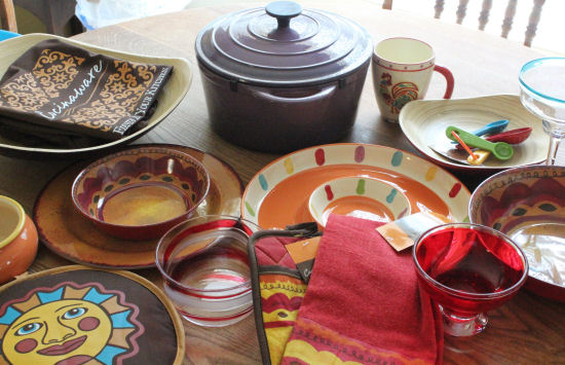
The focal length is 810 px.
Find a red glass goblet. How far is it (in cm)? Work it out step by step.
Location: (468, 272)
Endpoints: (434, 227), (495, 307)
Apparent size = √((495 - 434)² + (307 - 227)²) = 101 px
Real size ≈ 10.5 cm
Distance = focal length × real size / apparent size = 810 × 10.5 / 101 = 84.2 cm
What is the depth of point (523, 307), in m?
0.872
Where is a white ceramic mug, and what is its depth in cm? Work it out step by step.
Location: (404, 74)
Endpoints: (380, 111), (425, 43)
Apparent size = √((425 - 380)² + (111 - 43)²) = 82 px
Real size ≈ 11.3 cm
Distance = focal length × real size / apparent size = 810 × 11.3 / 82 = 111.6 cm
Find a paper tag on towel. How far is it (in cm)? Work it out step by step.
Location: (410, 228)
Endpoints: (383, 238), (445, 216)
Apparent size = √((445 - 383)² + (238 - 216)²) = 66 px
Real size ≈ 7.2 cm
Distance = focal length × real size / apparent size = 810 × 7.2 / 66 = 88.4 cm
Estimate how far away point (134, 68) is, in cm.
111.3
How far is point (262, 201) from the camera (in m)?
0.983
